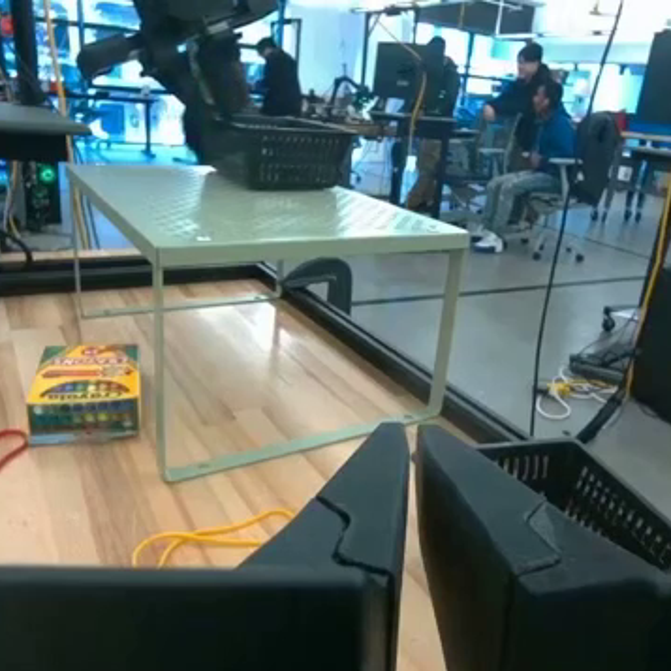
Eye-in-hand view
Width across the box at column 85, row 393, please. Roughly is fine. About 0.07 metres, judging by the image.
